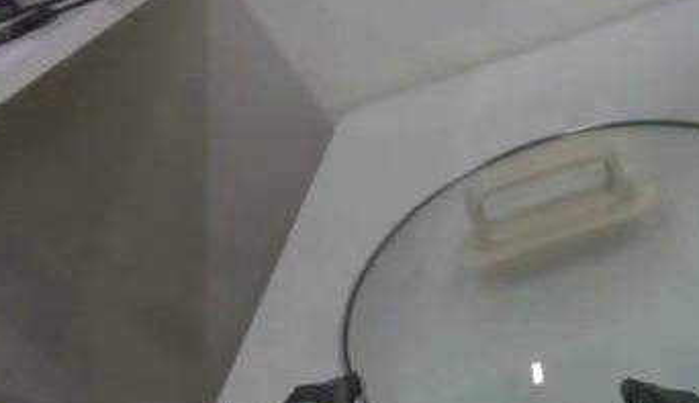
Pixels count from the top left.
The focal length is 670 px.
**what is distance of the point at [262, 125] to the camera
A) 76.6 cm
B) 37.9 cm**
A)

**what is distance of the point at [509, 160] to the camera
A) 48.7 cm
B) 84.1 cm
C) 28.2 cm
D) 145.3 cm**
A)

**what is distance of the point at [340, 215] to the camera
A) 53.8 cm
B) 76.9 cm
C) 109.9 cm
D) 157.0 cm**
A)

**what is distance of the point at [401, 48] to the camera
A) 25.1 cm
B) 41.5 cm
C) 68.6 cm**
C)

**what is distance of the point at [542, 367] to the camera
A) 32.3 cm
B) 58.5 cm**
A)

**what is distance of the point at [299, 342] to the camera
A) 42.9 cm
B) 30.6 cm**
A)

